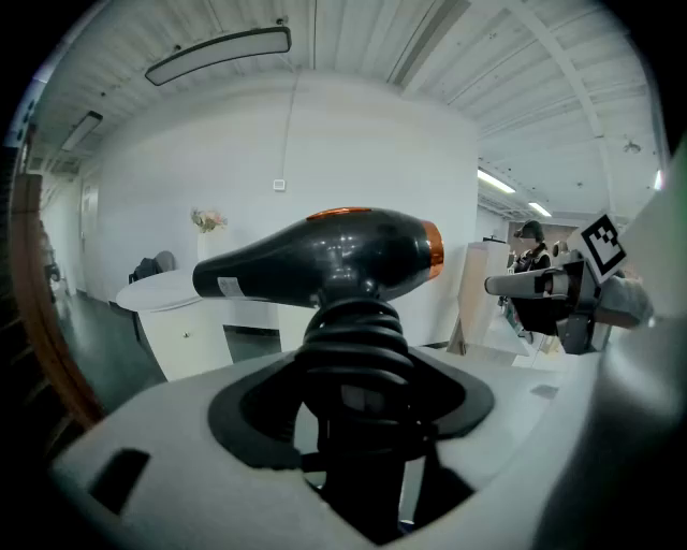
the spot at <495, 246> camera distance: 100 centimeters
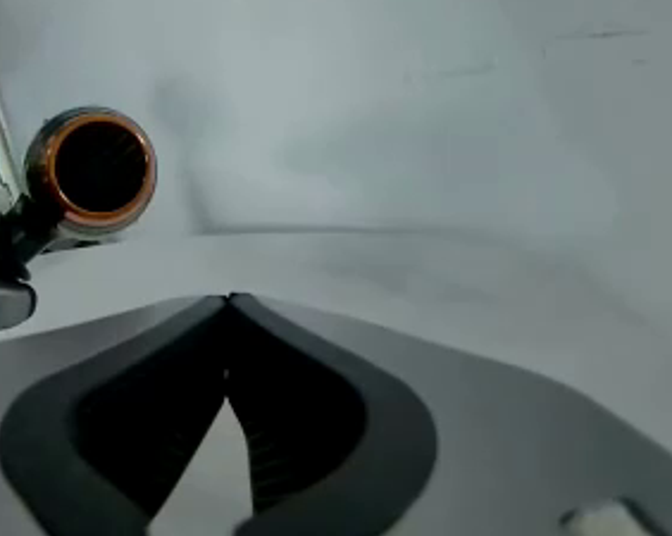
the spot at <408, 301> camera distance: 35 centimeters
